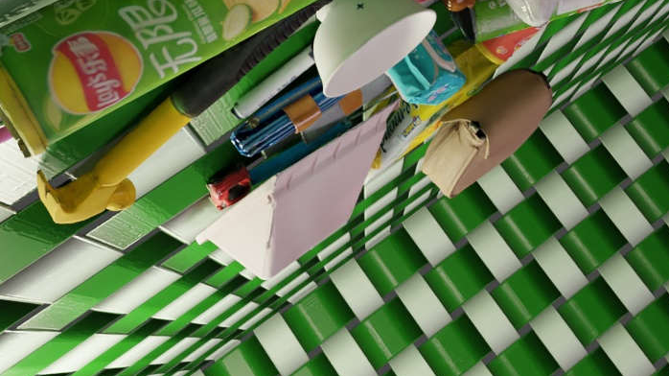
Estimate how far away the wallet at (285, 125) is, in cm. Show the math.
Edges: (235, 148), (321, 88)
Real span across the line of sight ≈ 10.4 cm
Span in pixels = √((321 − 235)² + (148 − 88)²) = 105 px
Focal length ≈ 880 px
Depth = focal length × real span ÷ span in pixels = 880 × 10.4 ÷ 105 = 87.2 cm
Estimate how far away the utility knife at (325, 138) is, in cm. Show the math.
Edges: (249, 181), (410, 107)
Real span across the line of sight ≈ 21.4 cm
Span in pixels = √((410 − 249)² + (181 − 107)²) = 177 px
Depth = focal length × real span ÷ span in pixels = 880 × 21.4 ÷ 177 = 106.4 cm
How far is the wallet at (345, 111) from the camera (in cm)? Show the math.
Edges: (300, 134), (390, 81)
Real span across the line of sight ≈ 11.8 cm
Span in pixels = √((390 − 300)² + (134 − 81)²) = 104 px
Depth = focal length × real span ÷ span in pixels = 880 × 11.8 ÷ 104 = 99.8 cm
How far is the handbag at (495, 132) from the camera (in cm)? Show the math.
Edges: (423, 173), (548, 81)
Real span across the line of sight ≈ 21.0 cm
Span in pixels = √((548 − 423)² + (173 − 81)²) = 155 px
Depth = focal length × real span ÷ span in pixels = 880 × 21.0 ÷ 155 = 119.2 cm
